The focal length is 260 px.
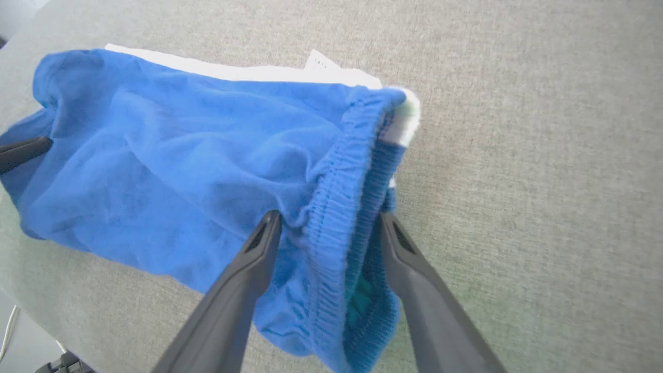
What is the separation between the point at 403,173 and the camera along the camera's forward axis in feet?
0.476

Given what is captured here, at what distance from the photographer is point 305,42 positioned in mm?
196

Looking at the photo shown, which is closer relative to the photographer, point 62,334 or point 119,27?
point 62,334

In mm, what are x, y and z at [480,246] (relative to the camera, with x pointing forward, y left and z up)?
(126, -74, -21)

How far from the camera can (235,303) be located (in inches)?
2.68

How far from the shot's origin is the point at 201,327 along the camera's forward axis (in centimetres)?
6.1

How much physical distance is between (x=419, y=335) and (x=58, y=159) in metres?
0.270

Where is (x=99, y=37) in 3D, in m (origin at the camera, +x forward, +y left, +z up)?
(0.277, 0.268, 0.193)

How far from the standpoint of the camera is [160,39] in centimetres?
25.0

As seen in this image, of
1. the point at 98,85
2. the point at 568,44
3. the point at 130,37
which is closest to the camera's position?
the point at 568,44

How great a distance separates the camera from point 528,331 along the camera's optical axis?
110mm

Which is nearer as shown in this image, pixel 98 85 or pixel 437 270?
pixel 437 270

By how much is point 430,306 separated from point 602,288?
0.105 m

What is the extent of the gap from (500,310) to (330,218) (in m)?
0.094

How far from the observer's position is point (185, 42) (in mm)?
236

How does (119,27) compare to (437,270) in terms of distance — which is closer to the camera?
(437,270)

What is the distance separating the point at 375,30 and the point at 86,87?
243mm

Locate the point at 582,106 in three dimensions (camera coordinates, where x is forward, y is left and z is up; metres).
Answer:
(0.135, -0.139, 0.054)

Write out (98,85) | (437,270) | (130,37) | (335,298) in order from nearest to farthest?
1. (335,298)
2. (437,270)
3. (98,85)
4. (130,37)

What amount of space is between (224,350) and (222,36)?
0.261 metres

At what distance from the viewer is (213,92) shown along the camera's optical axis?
0.163m

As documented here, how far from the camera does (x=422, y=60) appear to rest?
0.166 metres

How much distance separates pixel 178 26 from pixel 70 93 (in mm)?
121
